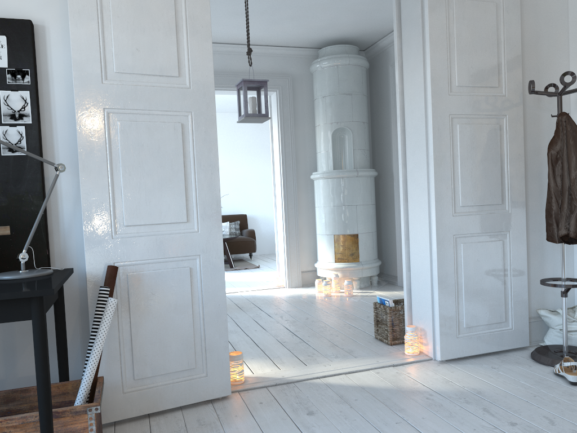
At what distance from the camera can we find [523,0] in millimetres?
3211

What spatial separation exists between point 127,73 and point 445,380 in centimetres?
229

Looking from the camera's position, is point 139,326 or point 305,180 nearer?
point 139,326

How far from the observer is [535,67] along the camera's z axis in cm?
326

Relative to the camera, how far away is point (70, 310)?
2435 millimetres

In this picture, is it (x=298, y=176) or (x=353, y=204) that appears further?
(x=298, y=176)

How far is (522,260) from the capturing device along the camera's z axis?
10.4 feet

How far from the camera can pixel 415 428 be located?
2.19 metres

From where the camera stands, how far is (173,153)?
2458 mm

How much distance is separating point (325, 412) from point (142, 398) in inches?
34.7

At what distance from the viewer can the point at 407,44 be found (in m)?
3.15

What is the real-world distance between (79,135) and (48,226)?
0.48 metres

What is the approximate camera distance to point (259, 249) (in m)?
9.96

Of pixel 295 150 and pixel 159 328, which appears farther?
pixel 295 150

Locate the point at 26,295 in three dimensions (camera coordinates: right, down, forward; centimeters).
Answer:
(-88, 23, 167)

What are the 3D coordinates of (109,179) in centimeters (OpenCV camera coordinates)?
(-84, -22, 233)

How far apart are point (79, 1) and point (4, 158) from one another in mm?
785

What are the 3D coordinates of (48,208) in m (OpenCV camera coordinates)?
(-1.15, -0.08, 2.39)

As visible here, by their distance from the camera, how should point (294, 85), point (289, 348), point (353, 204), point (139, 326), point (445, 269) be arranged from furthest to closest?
1. point (294, 85)
2. point (353, 204)
3. point (289, 348)
4. point (445, 269)
5. point (139, 326)

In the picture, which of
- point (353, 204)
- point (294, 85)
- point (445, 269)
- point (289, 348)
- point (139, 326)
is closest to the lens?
point (139, 326)

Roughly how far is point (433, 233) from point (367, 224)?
260 centimetres

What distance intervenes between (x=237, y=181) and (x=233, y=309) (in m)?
5.21

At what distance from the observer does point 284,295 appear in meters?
5.45
